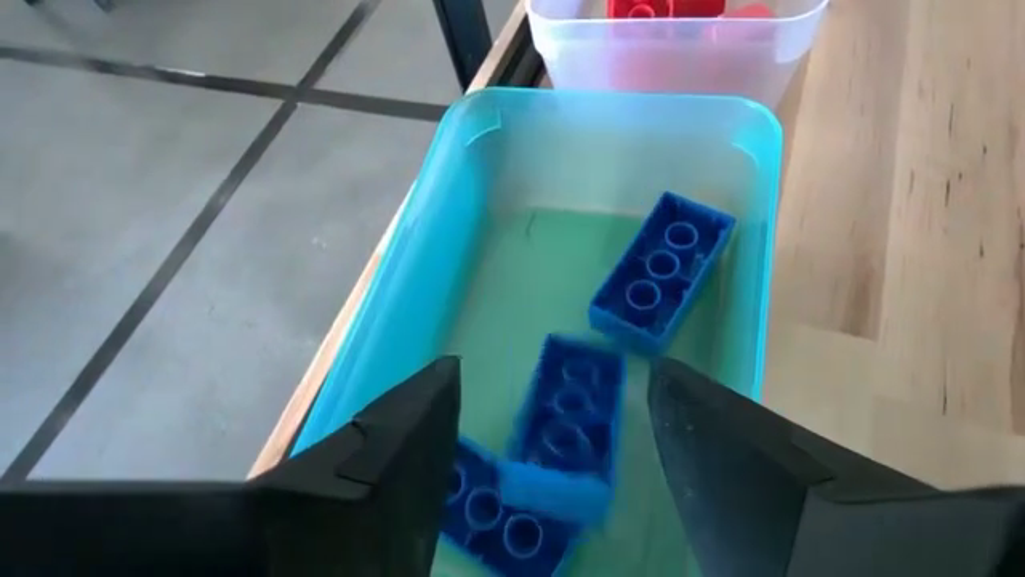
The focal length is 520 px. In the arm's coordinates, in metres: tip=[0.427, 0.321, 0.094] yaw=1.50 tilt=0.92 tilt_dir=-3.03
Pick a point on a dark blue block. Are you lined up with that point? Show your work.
Dark blue block: at (556, 470)
Spot straight below the gripper: (598, 464)
Error right in the picture ≈ -0.014 m
Error up in the picture ≈ -0.002 m
Picture right, in the arm's axes = (cos(yaw), sin(yaw)) = (cos(1.50), sin(1.50)) = (0.071, 0.997)
Picture up, in the arm's axes = (-sin(yaw), cos(yaw)) = (-0.997, 0.071)
Move = error right * picture right + error up * picture up = -0.014 * (0.071, 0.997) + (-0.002) * (-0.997, 0.071) = (0.001, -0.014) m
Target = tip + move = (0.427, 0.321) + (0.001, -0.014) = (0.428, 0.307) m
Distance to move = sqrt(0.001^2 + (-0.014)^2) = 0.014 m
Lined up (within 0.02 m)? 0.014 < 0.02, so yes
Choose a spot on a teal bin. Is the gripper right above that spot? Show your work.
Teal bin: at (553, 162)
Spot straight below the gripper: (598, 464)
Error right in the picture ≈ -0.010 m
Error up in the picture ≈ 0.138 m
Picture right, in the arm's axes = (cos(yaw), sin(yaw)) = (cos(1.50), sin(1.50)) = (0.071, 0.997)
Picture up, in the arm's axes = (-sin(yaw), cos(yaw)) = (-0.997, 0.071)
Move = error right * picture right + error up * picture up = -0.010 * (0.071, 0.997) + 0.138 * (-0.997, 0.071) = (-0.138, 0.000) m
Target = tip + move = (0.427, 0.321) + (-0.138, 0.000) = (0.289, 0.321) m
Distance to move = sqrt((-0.138)^2 + 0.000^2) = 0.138 m
Lined up (within 0.02 m)? 0.138 >= 0.02, so no
